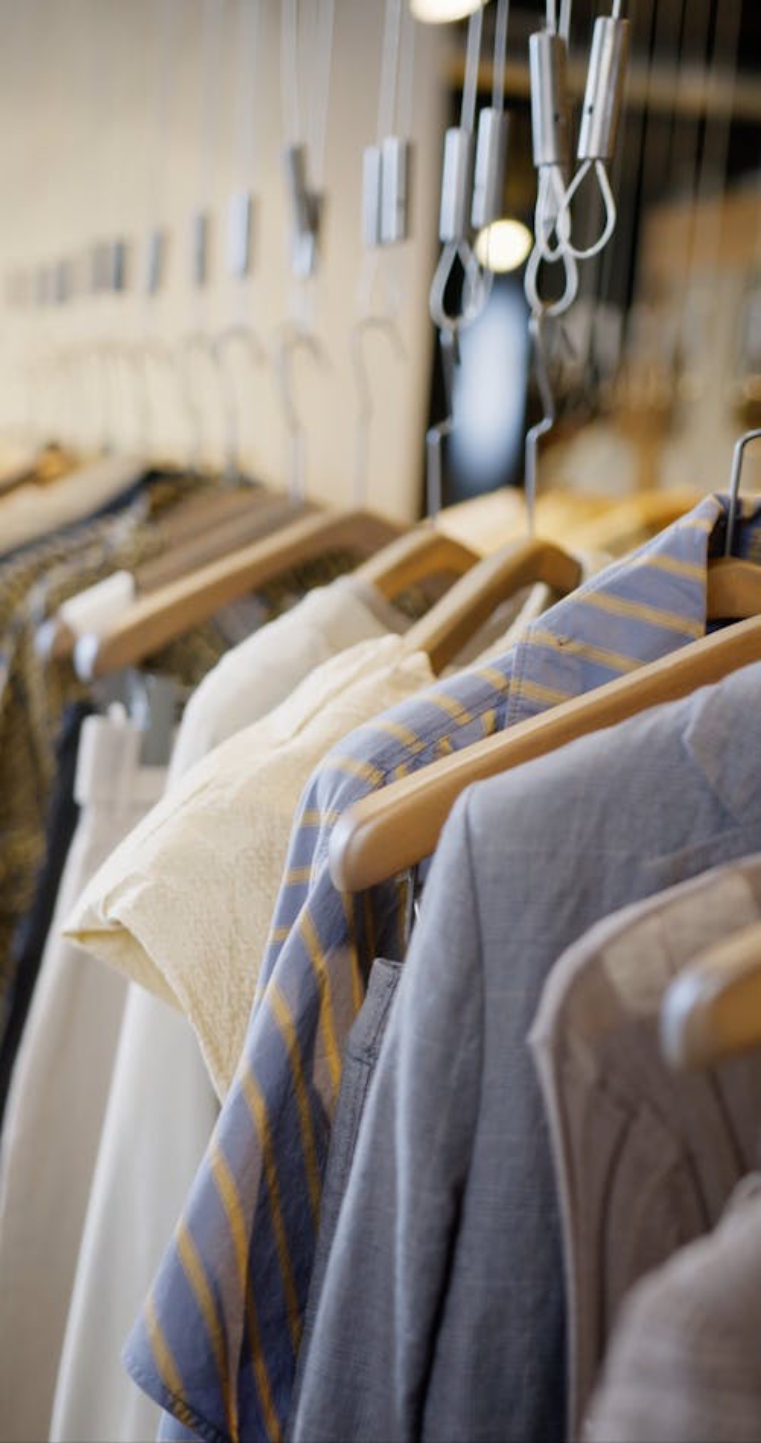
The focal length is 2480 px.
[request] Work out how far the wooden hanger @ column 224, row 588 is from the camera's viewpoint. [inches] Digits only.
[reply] 54.9
